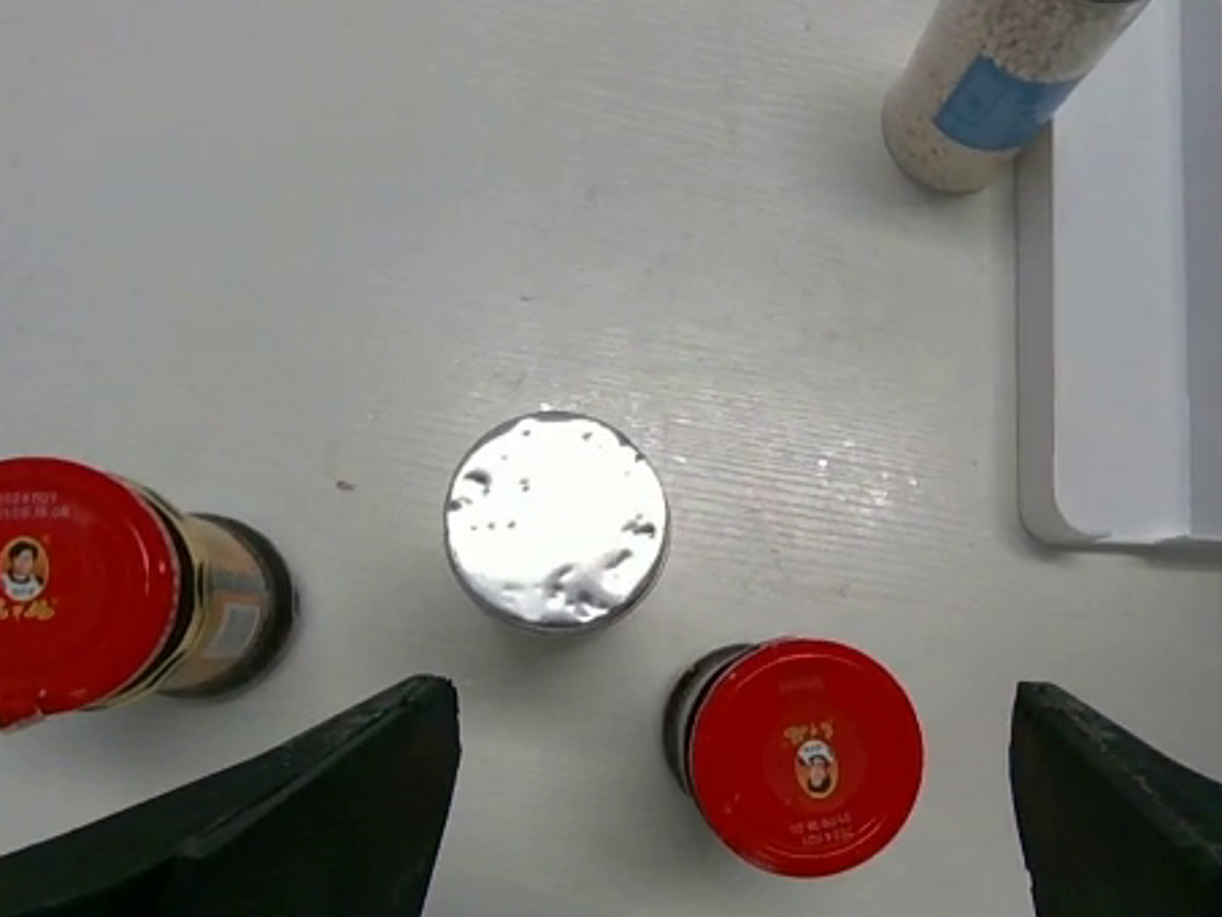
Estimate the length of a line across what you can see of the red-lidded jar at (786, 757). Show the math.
Real size: about 6.5 cm
Endpoints: (705, 819), (894, 678)
Apparent size = sqrt((894 - 705)^2 + (819 - 678)^2) = 236 px
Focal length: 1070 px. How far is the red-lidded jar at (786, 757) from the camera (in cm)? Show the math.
Distance = focal length * real size / apparent size = 1070 * 6.5 / 236 = 29.5 cm
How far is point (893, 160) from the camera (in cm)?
45.2
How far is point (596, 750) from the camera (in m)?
0.414
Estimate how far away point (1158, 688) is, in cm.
45.6
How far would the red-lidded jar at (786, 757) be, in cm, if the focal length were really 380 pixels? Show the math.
Distance = focal length * real size / apparent size = 380 * 6.5 / 236 = 10.5 cm
